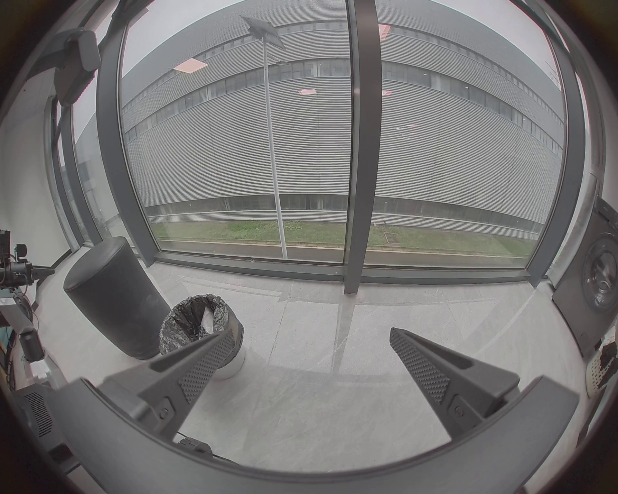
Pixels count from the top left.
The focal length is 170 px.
Operator: Which object lies further away from the lens, pixel column 422, row 117 or pixel column 396, row 221?
(1) pixel column 422, row 117
(2) pixel column 396, row 221
Robot: (2) pixel column 396, row 221
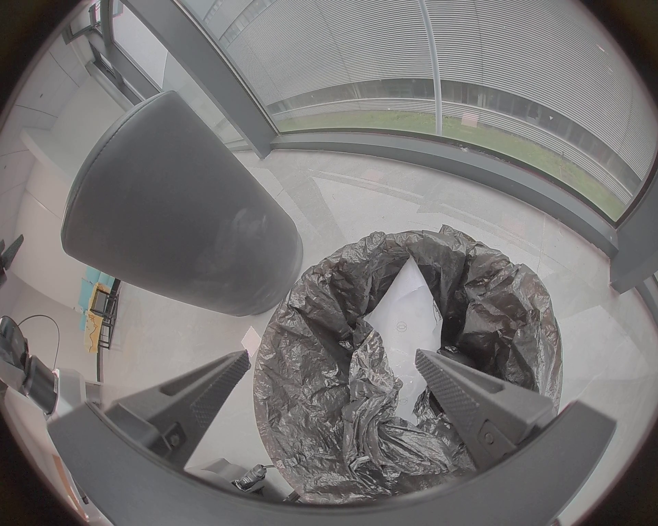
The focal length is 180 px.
Operator: Which object lies further away from the lens, pixel column 405, row 258 or pixel column 344, row 241?
(1) pixel column 405, row 258
(2) pixel column 344, row 241
Robot: (2) pixel column 344, row 241
